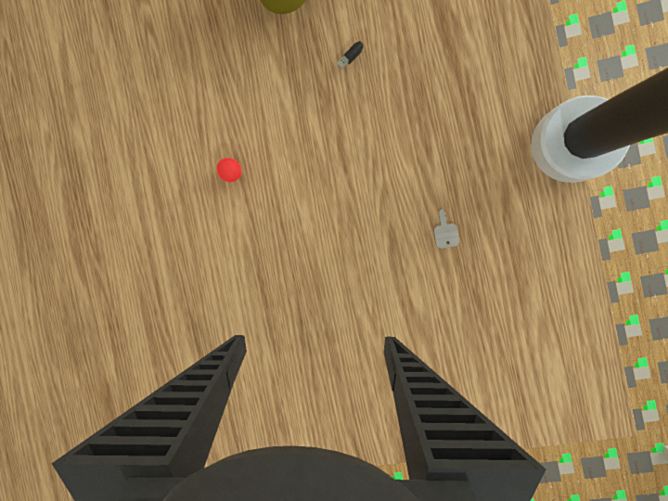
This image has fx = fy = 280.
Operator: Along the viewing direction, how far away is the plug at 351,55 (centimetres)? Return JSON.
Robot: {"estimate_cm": 32.8}
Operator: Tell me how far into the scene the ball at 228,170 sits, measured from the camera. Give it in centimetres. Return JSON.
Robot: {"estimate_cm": 33.2}
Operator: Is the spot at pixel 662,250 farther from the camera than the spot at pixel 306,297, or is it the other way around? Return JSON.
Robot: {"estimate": "spot at pixel 662,250"}
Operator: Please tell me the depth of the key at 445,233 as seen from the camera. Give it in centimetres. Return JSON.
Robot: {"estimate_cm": 33.1}
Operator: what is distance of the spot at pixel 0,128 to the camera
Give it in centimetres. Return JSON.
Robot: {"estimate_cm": 39.5}
